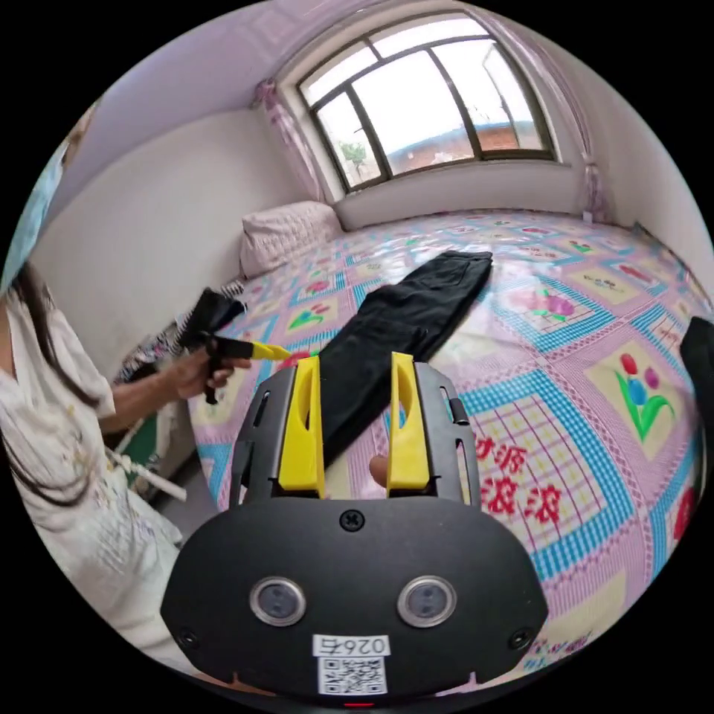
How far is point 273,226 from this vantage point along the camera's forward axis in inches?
64.06

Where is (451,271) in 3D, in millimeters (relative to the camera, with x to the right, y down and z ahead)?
(264, -242, 491)

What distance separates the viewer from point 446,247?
72.5 cm

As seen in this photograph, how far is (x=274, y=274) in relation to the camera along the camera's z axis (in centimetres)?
158.6

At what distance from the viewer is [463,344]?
33.9 cm

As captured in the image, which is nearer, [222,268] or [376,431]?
[376,431]

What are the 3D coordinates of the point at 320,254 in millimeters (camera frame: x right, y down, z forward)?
(-234, -801, 1439)

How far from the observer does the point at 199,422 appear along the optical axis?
44.5 centimetres

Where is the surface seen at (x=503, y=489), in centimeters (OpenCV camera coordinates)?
(16.5, 13.9, 16.8)

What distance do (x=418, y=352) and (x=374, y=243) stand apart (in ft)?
3.468

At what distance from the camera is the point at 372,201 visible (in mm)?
1622

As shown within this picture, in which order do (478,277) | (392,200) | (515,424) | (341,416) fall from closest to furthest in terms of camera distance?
(515,424), (341,416), (478,277), (392,200)

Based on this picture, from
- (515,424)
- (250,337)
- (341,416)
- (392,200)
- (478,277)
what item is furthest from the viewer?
(392,200)

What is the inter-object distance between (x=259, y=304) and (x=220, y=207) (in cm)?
178.6

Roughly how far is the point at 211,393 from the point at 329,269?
0.850 m

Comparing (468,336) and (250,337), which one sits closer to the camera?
(468,336)

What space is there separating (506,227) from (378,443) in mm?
1170

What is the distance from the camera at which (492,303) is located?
0.384 meters

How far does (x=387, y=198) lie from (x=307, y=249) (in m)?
0.894

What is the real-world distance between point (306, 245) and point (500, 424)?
2.103m

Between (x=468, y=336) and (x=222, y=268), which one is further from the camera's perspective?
(x=222, y=268)

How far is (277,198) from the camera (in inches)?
76.28

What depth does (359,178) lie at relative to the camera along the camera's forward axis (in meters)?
1.715
